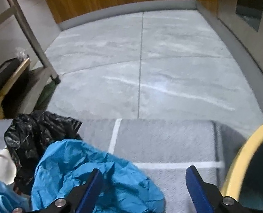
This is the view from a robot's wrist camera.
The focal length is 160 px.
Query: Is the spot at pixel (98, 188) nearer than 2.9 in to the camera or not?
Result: no
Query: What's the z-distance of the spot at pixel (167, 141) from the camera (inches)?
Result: 8 in
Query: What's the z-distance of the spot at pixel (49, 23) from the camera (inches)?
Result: 45 in
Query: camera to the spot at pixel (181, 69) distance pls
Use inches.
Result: 24 in
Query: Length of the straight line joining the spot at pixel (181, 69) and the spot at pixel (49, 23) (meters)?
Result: 1.23 m
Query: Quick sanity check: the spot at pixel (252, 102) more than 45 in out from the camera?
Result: no
